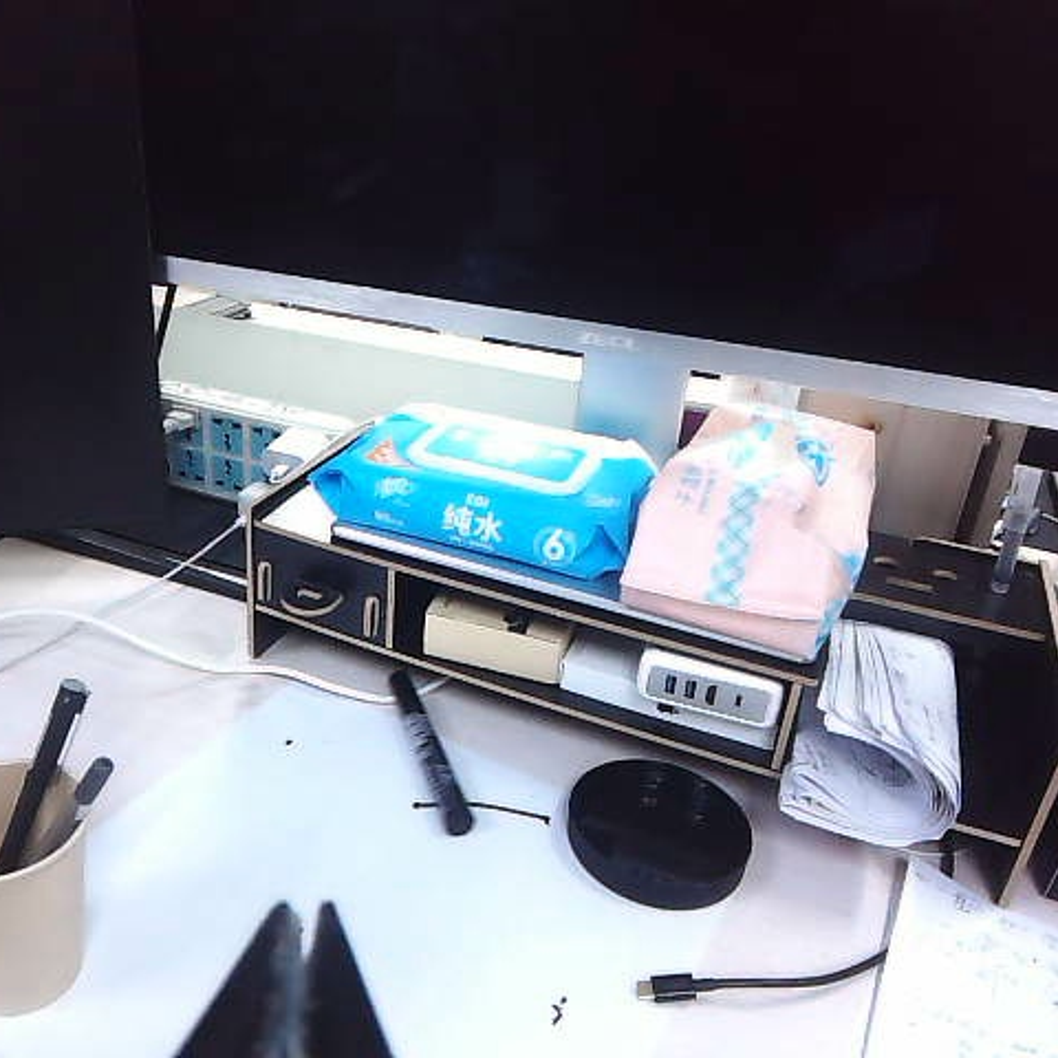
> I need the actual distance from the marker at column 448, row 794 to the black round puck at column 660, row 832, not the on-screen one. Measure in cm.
12.1
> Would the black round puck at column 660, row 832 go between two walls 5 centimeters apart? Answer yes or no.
no
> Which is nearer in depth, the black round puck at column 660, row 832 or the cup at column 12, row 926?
cup
